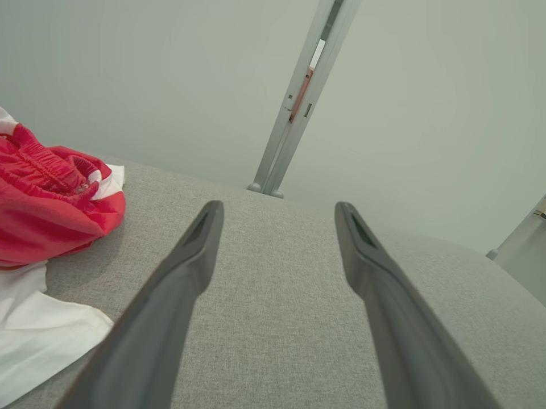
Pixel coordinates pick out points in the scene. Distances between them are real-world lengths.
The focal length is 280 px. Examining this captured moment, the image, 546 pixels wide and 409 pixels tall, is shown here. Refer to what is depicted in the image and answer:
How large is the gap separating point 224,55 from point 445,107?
0.603 meters

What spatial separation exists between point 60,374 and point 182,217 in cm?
19.8

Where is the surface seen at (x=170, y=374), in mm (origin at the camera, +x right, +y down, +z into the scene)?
(-24, 39, 64)

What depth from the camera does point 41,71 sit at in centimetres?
59.4

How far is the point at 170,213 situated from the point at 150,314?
11.91 inches

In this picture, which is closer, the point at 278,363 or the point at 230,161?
the point at 278,363

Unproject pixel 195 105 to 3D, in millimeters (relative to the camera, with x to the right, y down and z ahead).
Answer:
(-191, -245, 678)

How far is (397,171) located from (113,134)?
2.624 feet

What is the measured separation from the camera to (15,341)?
0.164 m

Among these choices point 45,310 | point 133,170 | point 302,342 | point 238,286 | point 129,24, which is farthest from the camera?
point 129,24

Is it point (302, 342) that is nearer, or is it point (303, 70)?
point (302, 342)

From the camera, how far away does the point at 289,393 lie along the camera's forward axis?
0.221 metres

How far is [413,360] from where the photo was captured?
57 mm

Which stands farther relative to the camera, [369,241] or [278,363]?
[278,363]

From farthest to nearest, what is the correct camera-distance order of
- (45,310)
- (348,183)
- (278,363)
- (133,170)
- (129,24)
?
(348,183) > (129,24) > (133,170) > (278,363) > (45,310)

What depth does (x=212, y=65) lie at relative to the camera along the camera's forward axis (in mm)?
634

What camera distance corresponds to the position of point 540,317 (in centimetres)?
48.7

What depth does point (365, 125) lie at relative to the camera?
0.751 metres

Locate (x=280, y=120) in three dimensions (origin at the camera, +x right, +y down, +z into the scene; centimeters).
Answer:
(2.0, -22.2, 72.4)

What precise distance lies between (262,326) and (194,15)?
2.073 ft

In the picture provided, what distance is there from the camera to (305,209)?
510mm

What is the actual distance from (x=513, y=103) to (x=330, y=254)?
2.601 ft

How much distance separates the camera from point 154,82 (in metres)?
0.638
